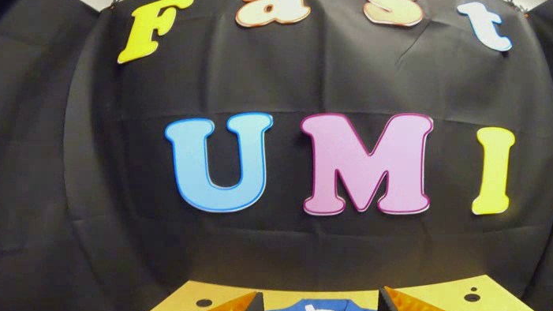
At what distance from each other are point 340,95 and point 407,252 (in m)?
0.537

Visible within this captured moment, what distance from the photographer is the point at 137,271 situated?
30.44 inches

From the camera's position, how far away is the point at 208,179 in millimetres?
711

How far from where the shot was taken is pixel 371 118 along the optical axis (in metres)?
0.610

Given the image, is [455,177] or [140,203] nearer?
[455,177]

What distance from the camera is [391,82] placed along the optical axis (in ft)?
1.930

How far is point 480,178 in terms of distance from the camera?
512 mm

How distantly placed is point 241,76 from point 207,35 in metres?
0.198

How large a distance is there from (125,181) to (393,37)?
98.1 centimetres

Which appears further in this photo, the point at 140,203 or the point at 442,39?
the point at 140,203

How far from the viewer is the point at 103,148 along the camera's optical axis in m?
0.764

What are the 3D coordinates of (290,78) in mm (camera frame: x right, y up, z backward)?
(31, 233, -646)

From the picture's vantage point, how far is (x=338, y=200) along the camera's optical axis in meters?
0.643

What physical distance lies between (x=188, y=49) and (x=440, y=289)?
1.147 metres

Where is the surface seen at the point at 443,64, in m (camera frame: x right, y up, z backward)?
(0.432, 0.300, -0.535)

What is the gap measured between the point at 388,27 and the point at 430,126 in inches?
13.46

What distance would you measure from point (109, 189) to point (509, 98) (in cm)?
131.1

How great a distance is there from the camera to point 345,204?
64.7cm

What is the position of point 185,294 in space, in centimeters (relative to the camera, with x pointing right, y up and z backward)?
(-33.1, -50.8, -69.5)

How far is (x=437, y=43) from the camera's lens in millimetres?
536
